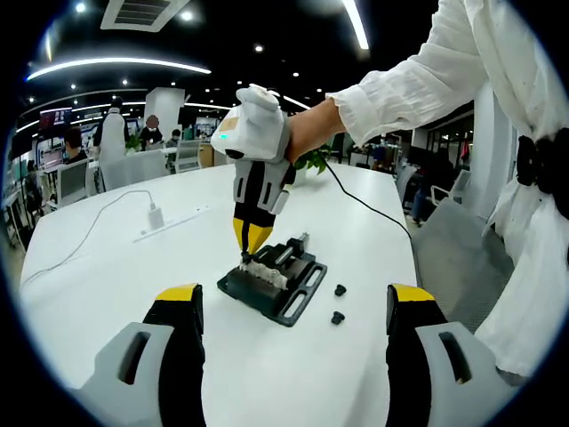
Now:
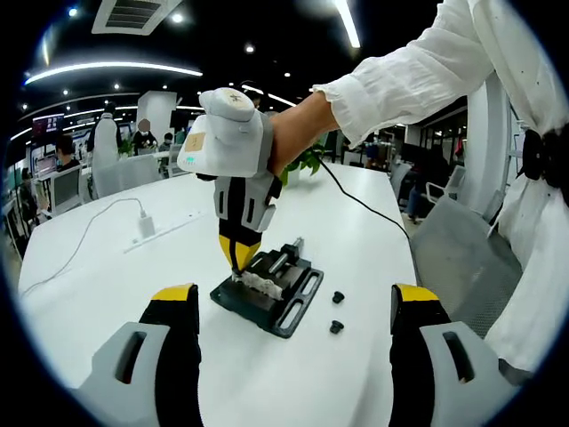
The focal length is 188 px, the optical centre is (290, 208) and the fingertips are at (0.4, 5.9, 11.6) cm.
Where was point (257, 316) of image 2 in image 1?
[262, 304]
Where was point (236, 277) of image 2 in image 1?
[244, 266]
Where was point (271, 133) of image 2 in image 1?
[289, 126]
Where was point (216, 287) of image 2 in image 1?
[223, 277]
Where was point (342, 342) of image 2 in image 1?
[343, 333]
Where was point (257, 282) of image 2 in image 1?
[263, 271]
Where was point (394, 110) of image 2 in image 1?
[391, 116]
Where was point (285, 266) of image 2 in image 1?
[291, 259]
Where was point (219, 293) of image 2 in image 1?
[226, 281]
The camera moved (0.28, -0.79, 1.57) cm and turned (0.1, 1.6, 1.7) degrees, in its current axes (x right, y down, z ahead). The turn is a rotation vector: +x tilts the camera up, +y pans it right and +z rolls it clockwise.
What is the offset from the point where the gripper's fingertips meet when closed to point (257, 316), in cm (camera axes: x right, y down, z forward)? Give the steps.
Match in image 1: (262, 304)
Lens distortion: too large to triangulate
Estimated depth ≈ 20.6 cm
Right of the camera ≈ -4.2 cm
Down from the camera ≈ 13.5 cm
Offset = (right, down, depth) - fingertips = (-4.2, 13.5, 20.6) - (0.4, 5.9, 11.6) = (-4.6, 7.6, 9.0) cm
Between the fingers? no
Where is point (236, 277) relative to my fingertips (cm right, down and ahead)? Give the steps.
Match in image 1: (244, 266)
Lens distortion: small
Without the rotation = (244, 266) rotated by (-0.1, -1.6, -1.7) degrees = (240, 268)
Parallax in y = 268 - 277 = -9 px, too small to triangulate
Estimated depth ≈ 23.6 cm
Right of the camera ≈ -7.3 cm
Down from the camera ≈ 9.3 cm
Offset = (right, down, depth) - fingertips = (-7.3, 9.3, 23.6) - (0.4, 5.9, 11.6) = (-7.7, 3.4, 12.0) cm
Between the fingers? no
